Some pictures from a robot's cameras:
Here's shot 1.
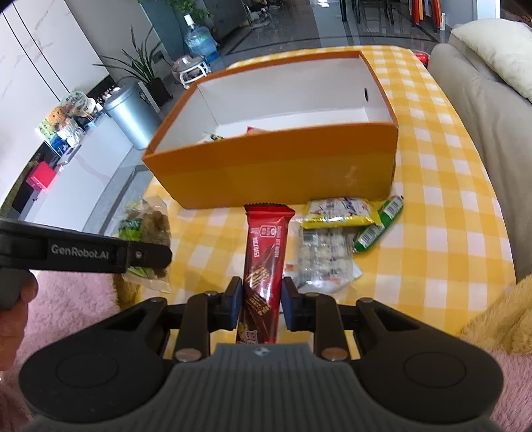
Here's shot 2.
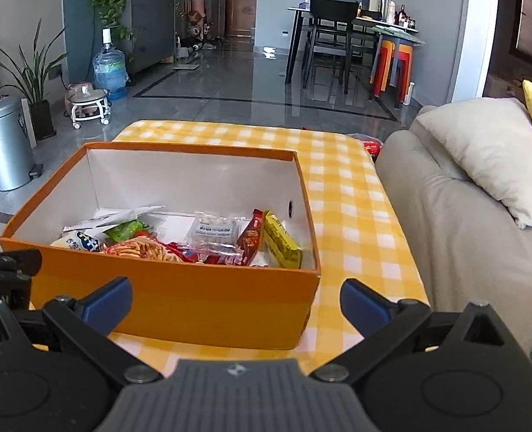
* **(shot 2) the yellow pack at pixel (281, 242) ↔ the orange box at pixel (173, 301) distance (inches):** 5
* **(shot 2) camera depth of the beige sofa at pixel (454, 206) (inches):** 23
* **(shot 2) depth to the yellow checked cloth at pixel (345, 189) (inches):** 22
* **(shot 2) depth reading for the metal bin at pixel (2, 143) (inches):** 40
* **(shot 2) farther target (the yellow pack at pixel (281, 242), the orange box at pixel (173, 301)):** yellow pack
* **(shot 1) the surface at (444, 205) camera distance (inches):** 10
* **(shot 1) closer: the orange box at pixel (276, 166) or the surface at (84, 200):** orange box at pixel (276, 166)
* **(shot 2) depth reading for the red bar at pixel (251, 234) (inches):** 16
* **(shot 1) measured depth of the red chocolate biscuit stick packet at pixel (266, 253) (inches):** 6
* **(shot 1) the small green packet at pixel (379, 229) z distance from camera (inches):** 10
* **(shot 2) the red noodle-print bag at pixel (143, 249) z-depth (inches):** 12
